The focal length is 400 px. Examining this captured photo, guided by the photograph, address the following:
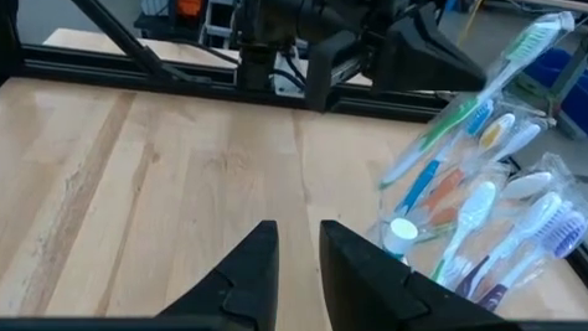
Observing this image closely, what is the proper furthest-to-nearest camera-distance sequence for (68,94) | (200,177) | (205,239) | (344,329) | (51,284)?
1. (68,94)
2. (200,177)
3. (205,239)
4. (51,284)
5. (344,329)

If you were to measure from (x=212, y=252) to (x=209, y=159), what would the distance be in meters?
0.146

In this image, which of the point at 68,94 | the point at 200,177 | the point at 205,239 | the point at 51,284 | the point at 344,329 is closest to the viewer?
the point at 344,329

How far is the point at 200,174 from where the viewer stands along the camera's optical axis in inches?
18.44

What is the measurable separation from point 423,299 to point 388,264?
1.4 centimetres

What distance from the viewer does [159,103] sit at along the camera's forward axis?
22.35 inches

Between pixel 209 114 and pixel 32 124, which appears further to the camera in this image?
pixel 209 114

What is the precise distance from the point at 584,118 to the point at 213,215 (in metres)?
2.991

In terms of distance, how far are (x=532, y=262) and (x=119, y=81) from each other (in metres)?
0.545

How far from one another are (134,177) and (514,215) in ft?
1.200

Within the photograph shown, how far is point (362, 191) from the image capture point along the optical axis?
50.6 cm

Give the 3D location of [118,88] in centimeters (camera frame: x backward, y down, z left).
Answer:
(-57.5, -11.5, 26.3)

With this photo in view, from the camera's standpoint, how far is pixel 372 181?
52.5 centimetres

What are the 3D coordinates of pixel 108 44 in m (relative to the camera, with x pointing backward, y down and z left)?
(-0.659, -0.209, 0.319)

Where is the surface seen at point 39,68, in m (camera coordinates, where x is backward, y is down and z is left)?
(-0.550, -0.142, 0.373)

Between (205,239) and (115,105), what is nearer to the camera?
(205,239)

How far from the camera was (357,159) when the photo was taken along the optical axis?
1.833ft

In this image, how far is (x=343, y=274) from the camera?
3.33 inches

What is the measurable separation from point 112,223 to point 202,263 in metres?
0.102

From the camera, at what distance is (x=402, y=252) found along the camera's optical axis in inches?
12.72

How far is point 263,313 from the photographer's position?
0.065m

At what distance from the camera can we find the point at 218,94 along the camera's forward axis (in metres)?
0.602

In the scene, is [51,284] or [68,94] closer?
[51,284]
